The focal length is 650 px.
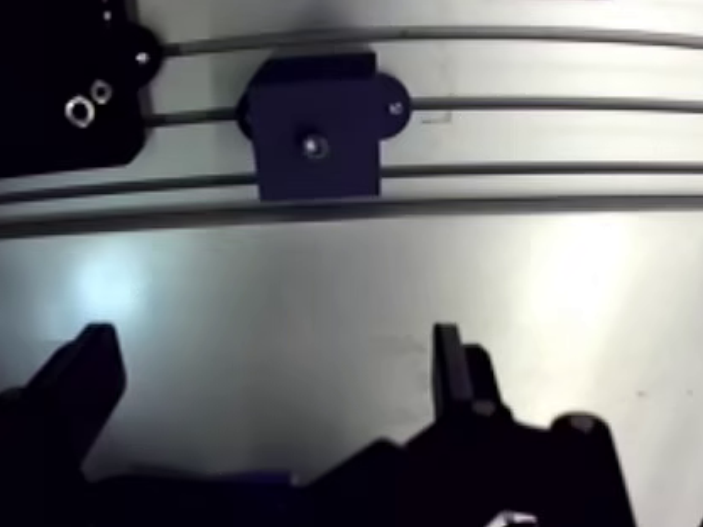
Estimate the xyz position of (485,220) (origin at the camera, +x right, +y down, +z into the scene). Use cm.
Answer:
(9.8, -3.2, 46.7)

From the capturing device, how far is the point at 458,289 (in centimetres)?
49.9

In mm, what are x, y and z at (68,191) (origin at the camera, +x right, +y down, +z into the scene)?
(-223, -56, 474)

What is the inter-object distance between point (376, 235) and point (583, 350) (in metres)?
0.209

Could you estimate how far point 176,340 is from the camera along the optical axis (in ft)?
1.738

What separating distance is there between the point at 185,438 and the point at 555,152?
0.418 meters

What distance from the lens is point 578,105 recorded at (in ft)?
1.422

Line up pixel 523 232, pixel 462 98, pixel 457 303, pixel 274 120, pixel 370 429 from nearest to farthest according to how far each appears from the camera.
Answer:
pixel 274 120
pixel 462 98
pixel 523 232
pixel 457 303
pixel 370 429

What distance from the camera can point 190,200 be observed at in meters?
0.476

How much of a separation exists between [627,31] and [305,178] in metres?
0.247

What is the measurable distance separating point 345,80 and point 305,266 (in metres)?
0.173

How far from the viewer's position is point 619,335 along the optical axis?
0.517 meters

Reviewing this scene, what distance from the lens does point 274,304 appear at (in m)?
0.509

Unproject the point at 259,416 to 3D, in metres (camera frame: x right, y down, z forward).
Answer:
(-0.084, 0.138, 0.571)

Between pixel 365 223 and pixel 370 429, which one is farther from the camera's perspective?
pixel 370 429

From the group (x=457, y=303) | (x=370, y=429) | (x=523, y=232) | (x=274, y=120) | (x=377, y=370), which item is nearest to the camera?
(x=274, y=120)

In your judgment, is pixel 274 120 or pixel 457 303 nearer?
pixel 274 120

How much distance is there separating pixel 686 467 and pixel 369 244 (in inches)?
17.07

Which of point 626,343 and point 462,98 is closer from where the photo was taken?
point 462,98

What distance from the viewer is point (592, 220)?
46.3 centimetres

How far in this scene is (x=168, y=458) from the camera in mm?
605

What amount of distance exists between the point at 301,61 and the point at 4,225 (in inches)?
11.48

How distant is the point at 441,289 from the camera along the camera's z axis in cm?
50.0
